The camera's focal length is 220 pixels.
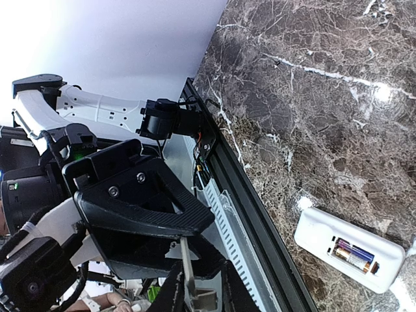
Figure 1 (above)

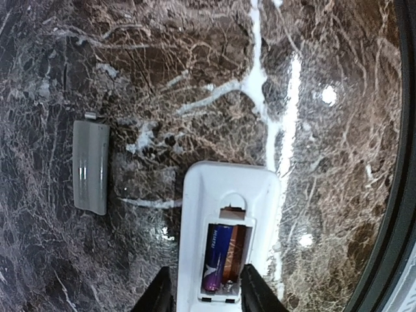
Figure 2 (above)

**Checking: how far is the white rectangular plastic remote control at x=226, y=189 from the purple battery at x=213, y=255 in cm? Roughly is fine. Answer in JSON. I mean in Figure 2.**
{"answer_cm": 4}

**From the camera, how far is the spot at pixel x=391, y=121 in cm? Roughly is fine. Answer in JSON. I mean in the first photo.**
{"answer_cm": 16}

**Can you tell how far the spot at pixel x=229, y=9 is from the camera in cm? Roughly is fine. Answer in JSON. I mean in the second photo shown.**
{"answer_cm": 11}

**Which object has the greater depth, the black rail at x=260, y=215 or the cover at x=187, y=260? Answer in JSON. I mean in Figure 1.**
{"answer": "black rail"}

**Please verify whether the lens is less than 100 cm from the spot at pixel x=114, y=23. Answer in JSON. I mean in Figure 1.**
{"answer": true}

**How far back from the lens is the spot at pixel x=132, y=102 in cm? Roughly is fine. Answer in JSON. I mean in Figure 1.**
{"answer_cm": 45}

